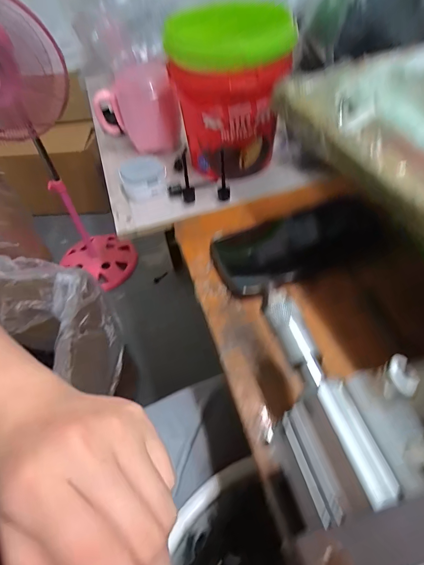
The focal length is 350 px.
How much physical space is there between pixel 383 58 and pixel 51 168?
1.038 meters

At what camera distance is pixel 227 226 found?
1.238 ft

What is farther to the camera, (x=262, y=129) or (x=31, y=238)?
(x=31, y=238)

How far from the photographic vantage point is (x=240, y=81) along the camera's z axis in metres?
0.348

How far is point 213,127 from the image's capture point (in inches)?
15.19

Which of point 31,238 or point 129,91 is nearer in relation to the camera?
point 129,91

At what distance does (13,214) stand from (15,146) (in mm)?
335

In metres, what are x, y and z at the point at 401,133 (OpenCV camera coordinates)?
(0.116, -0.091, 0.217)

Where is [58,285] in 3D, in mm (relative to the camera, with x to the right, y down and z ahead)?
(-312, 7, 703)

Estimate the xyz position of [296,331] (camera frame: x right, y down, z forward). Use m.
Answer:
(0.051, 0.030, 0.210)

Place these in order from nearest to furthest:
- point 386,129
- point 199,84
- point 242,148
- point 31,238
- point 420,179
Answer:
point 420,179 → point 386,129 → point 199,84 → point 242,148 → point 31,238

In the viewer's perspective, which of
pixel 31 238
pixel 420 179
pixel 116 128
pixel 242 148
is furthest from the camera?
pixel 31 238

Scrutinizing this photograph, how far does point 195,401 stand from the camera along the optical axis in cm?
43.8

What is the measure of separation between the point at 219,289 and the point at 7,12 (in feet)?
2.621

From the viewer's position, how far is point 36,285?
0.695 meters

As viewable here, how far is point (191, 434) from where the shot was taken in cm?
40.5

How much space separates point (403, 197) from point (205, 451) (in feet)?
1.100

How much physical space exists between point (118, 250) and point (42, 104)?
1.740 feet

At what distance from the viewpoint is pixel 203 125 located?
39.1 cm

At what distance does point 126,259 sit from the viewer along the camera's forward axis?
1326 millimetres

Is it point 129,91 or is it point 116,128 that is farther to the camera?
point 116,128

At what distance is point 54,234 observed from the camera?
149.2 centimetres

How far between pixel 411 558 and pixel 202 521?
31.5 centimetres
